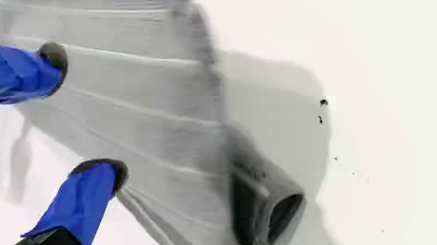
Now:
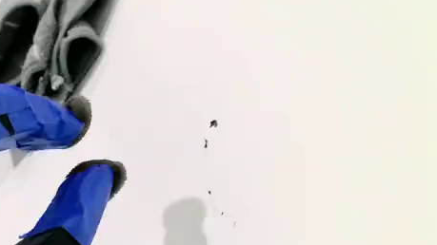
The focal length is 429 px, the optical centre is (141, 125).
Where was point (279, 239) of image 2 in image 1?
[410, 180]
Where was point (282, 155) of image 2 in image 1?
[398, 117]
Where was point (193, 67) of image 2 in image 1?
[286, 48]
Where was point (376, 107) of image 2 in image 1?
out of view
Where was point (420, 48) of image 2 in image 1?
out of view
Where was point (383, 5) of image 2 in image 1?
out of view
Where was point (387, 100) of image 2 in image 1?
out of view
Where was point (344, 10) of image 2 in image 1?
out of view
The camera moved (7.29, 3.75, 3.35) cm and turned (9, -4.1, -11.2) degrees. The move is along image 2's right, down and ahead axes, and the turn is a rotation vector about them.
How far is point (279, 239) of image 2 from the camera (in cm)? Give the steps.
Match in image 1: (410, 180)
Lens distortion: small
Without the rotation = (410, 180) rotated by (-9, 4.1, 11.2) degrees = (444, 315)
Shift in x = 444 − 279 = 165 px
Pixels from centre = 444 − 141 = 303 px
Depth = (focal length × move right − pixels from centre × move ahead) / shift = (429 × 7.29 − 303 × 3.35) / 165 = (3127.41 − 1015.05) / 165 = 2112.36 / 165 = 12.8 cm
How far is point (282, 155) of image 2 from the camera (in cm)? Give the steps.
Match in image 1: (398, 117)
Lens distortion: small
Without the rotation = (398, 117) rotated by (-9, 4.1, 11.2) degrees = (437, 243)
Shift in x = 437 − 282 = 155 px
Pixels from centre = 437 − 141 = 296 px
Depth = (focal length × move right − pixels from centre × move ahead) / shift = (429 × 7.29 − 296 × 3.35) / 155 = (3127.41 − 991.6) / 155 = 2135.81 / 155 = 13.8 cm
